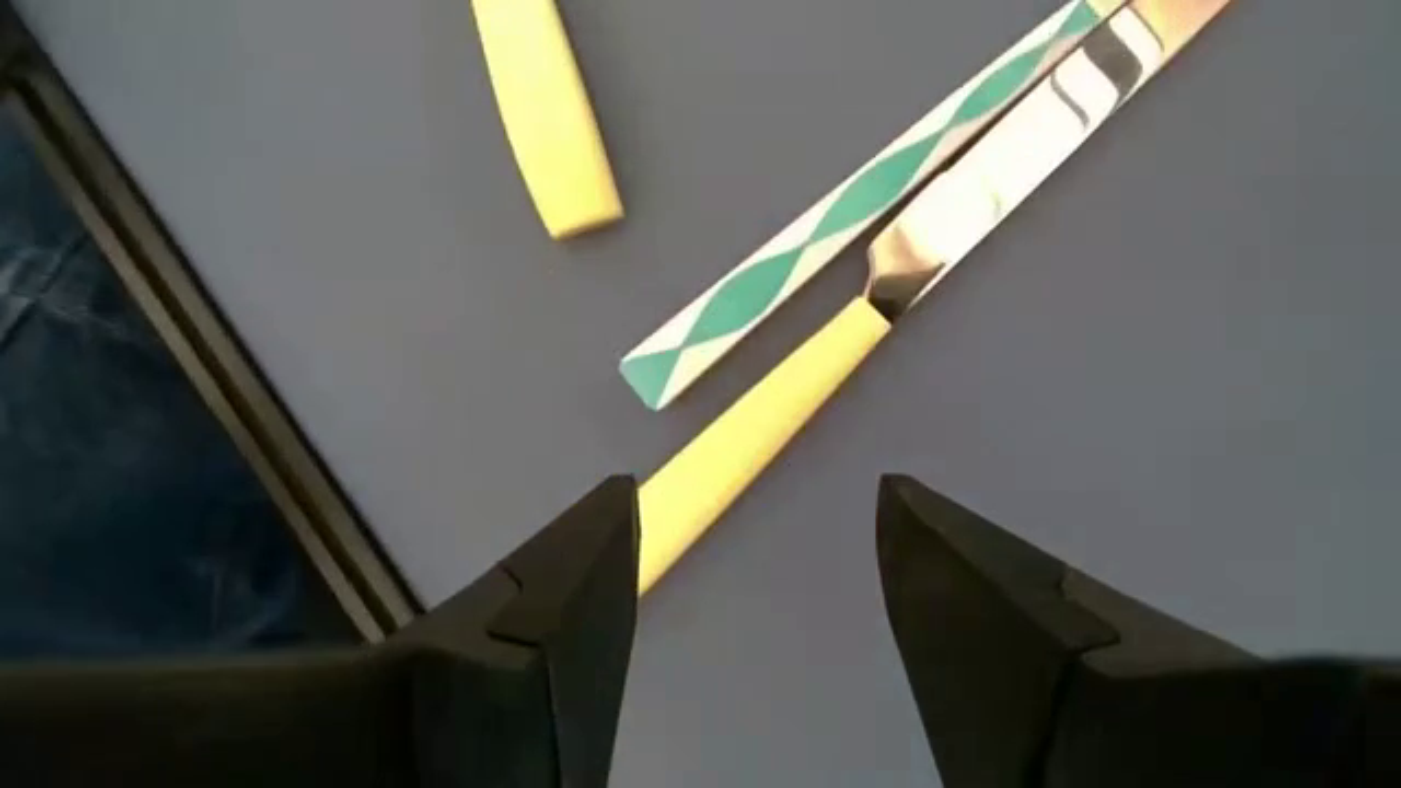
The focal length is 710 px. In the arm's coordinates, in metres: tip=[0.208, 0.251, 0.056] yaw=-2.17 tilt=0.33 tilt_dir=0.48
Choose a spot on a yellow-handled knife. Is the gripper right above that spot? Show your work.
Yellow-handled knife: pixel (754, 427)
Where the gripper would land: (814, 429)
Error right in the picture ≈ -0.013 m
Error up in the picture ≈ 0.001 m
Picture right, in the arm's axes = (cos(yaw), sin(yaw)) = (cos(-2.17), sin(-2.17)) = (-0.564, -0.826)
Picture up, in the arm's axes = (-sin(yaw), cos(yaw)) = (0.826, -0.564)
Move = error right · picture right + error up · picture up = -0.013 · (-0.564, -0.826) + 0.001 · (0.826, -0.564) = (0.008, 0.010) m
New position = tip + move = (0.208, 0.251) + (0.008, 0.010) = (0.216, 0.261) m
Distance to move = √(0.008² + 0.010²) = 0.013 m
Lined up (within 0.02 m)? 0.013 < 0.02, so yes
